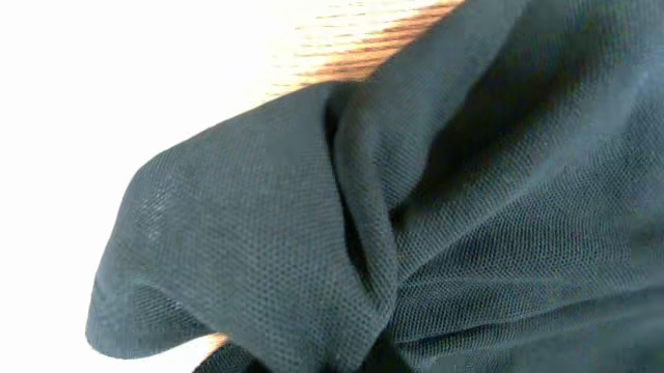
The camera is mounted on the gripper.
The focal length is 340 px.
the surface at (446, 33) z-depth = 9.1 centimetres
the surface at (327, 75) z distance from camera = 8.9 centimetres
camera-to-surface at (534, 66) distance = 9.8 centimetres
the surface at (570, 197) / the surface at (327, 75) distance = 8.9 centimetres
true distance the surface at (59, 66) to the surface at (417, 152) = 8.9 centimetres
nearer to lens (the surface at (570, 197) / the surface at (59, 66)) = the surface at (59, 66)
